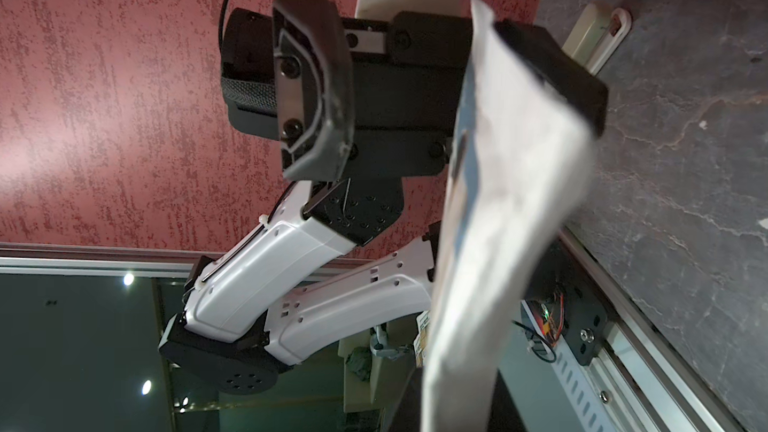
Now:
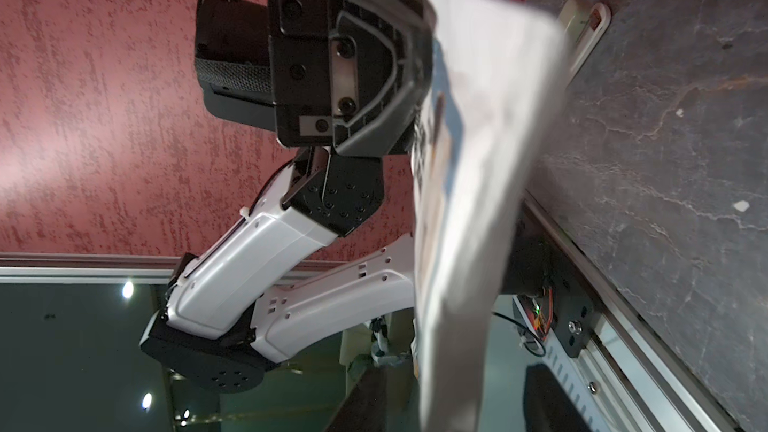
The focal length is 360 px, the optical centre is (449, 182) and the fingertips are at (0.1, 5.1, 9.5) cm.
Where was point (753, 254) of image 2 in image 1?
out of view
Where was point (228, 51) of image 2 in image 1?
[253, 69]
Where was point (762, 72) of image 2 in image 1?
out of view
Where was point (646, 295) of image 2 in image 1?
[662, 307]
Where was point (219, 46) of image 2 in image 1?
[244, 64]
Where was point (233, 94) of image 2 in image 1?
[256, 110]
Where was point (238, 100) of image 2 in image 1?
[261, 115]
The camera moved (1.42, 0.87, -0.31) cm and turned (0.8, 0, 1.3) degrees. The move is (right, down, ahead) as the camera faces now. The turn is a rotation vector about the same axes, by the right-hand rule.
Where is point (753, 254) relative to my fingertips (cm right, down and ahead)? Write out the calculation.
Same point in image 1: out of view, so can't triangulate
Estimated depth ≈ 22.1 cm
Right of the camera ≈ 18.7 cm
Down from the camera ≈ 4.1 cm
From the fingertips = (right, down, depth) − fingertips = (18.7, 4.1, 22.1) − (0.1, 5.1, 9.5) = (18.6, -1.0, 12.6) cm
Between the fingers? no
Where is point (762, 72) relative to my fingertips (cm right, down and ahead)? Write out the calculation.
Same point in image 1: out of view, so can't triangulate
Estimated depth ≈ 22.5 cm
Right of the camera ≈ 19.6 cm
Down from the camera ≈ -6.4 cm
From the fingertips = (right, down, depth) − fingertips = (19.6, -6.4, 22.5) − (0.1, 5.1, 9.5) = (19.5, -11.5, 13.0) cm
Between the fingers? no
